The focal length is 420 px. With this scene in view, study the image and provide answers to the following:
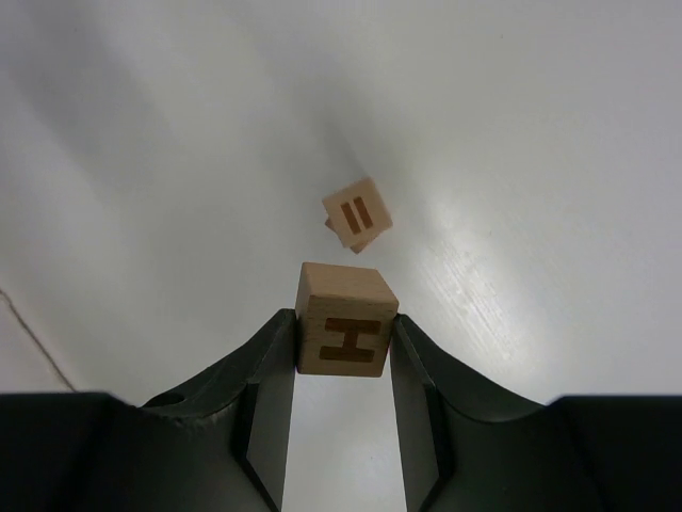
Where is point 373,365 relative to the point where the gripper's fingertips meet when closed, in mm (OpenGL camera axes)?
(11, -13, 8)

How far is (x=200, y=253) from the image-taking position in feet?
1.210

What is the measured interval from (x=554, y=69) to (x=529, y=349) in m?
0.220

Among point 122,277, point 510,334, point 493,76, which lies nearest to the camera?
point 493,76

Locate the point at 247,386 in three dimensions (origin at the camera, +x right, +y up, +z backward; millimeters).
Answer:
(-19, -24, -81)

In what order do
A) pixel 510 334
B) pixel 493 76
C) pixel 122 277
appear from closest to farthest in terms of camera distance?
pixel 493 76 < pixel 510 334 < pixel 122 277

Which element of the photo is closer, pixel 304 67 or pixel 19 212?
pixel 304 67

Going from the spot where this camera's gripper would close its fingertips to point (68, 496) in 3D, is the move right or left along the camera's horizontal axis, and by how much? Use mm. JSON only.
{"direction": "left", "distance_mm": 19}

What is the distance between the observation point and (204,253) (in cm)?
36.8

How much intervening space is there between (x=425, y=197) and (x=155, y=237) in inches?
9.40

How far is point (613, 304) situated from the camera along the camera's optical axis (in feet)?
1.093

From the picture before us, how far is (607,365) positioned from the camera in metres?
0.340

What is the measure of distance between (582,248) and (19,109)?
49.7 centimetres

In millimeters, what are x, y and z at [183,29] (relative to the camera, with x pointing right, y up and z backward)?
(-136, 191, -343)

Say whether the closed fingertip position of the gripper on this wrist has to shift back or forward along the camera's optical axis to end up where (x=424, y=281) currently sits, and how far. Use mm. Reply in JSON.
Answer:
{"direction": "forward", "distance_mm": 200}

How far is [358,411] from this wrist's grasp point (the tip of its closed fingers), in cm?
25.0

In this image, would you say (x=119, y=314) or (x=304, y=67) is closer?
(x=304, y=67)

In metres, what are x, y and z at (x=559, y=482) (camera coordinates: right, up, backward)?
(0.018, -0.019, -0.036)

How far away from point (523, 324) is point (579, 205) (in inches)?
4.10

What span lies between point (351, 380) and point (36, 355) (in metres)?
0.303

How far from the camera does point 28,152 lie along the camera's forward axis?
0.375 meters

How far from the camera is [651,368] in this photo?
33.7 centimetres

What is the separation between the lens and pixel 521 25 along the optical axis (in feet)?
1.027

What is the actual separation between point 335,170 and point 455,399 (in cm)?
29.2

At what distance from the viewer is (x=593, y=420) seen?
0.033 meters

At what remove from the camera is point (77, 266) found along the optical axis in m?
0.385

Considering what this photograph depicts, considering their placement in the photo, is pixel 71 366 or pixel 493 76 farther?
pixel 71 366
